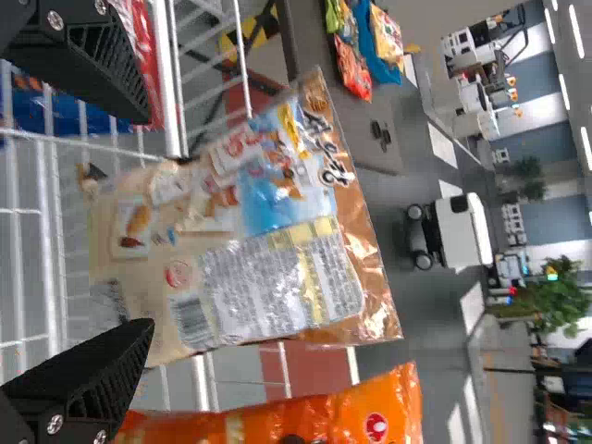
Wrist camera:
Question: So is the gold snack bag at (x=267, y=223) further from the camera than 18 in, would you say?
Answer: no

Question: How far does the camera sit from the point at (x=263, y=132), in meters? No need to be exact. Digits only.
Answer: 0.22

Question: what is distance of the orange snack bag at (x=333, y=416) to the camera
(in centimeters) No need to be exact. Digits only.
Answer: 21

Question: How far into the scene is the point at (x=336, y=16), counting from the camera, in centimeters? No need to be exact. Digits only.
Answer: 110

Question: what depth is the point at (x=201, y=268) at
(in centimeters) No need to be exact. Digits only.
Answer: 21

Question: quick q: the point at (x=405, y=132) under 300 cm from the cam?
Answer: no

